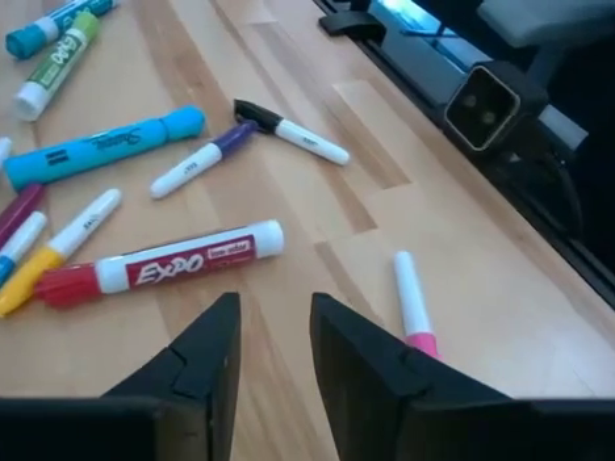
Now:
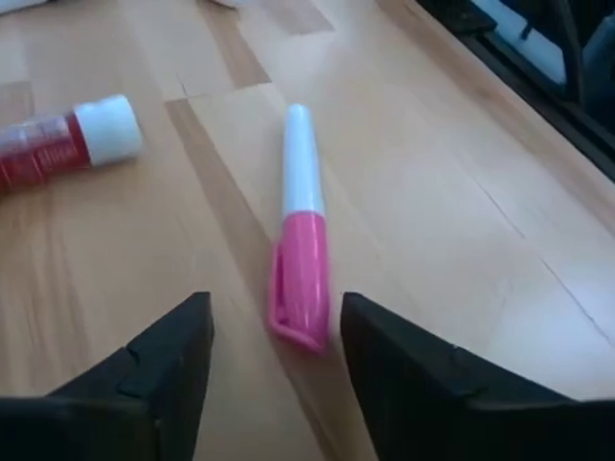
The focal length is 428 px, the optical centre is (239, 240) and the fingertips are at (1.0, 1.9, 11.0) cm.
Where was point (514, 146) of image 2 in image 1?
[543, 278]
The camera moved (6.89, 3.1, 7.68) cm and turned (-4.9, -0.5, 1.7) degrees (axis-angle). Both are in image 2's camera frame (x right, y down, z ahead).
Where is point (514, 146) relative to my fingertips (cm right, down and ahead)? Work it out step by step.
In image 1: (543, 278)
Lens distortion: small
Without the rotation = (543, 278) rotated by (4.9, 0.5, -1.7) degrees = (548, 232)
Shift in y = 232 - 146 = 86 px
Pixels from centre = 232 - 240 = -8 px
Depth = (focal length * move down - pixels from centre * move ahead) / shift = (428 * 3.1 - (-8) * 7.68) / 86 = (1326.8 - (-61.44)) / 86 = 1388.24 / 86 = 16.1 cm
Right of the camera ≈ 10.5 cm
Down from the camera ≈ -3.6 cm
From the fingertips = (right, down, depth) - fingertips = (10.5, -3.6, 16.1) - (1.0, 1.9, 11.0) = (9.5, -5.5, 5.1) cm
Would closing now pinch that exact spot? no
